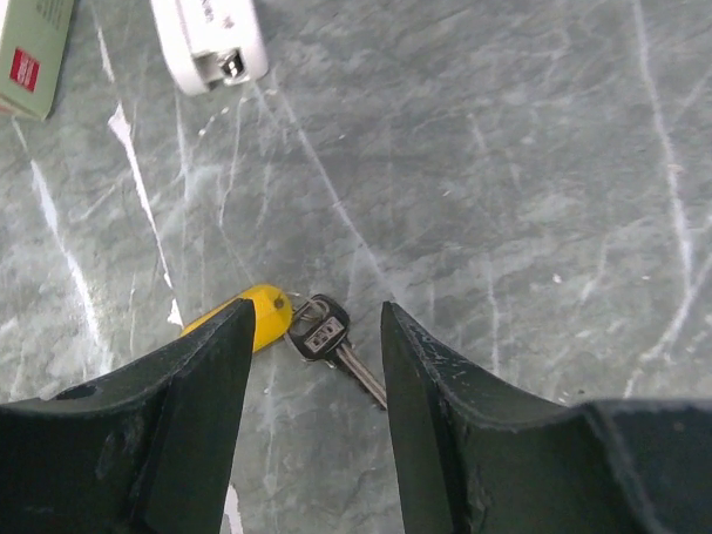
Prompt: Is it wrong to say that the yellow-tagged key @ (272, 305) sits left of the red tag @ (25, 67) from the camera's point of view?
Response: yes

Prompt: Pick the item nearer the photo's right edge: the red tag @ (25, 67) or the yellow-tagged key @ (272, 305)?
Response: the yellow-tagged key

